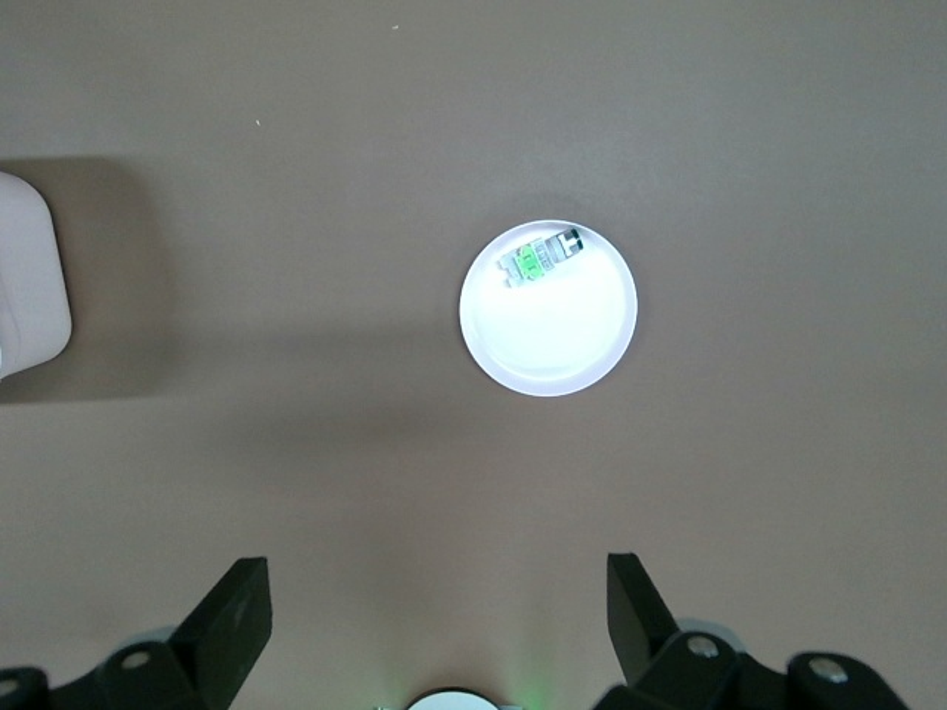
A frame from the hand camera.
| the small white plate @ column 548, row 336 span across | 186 mm |
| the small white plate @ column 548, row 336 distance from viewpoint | 615 mm |
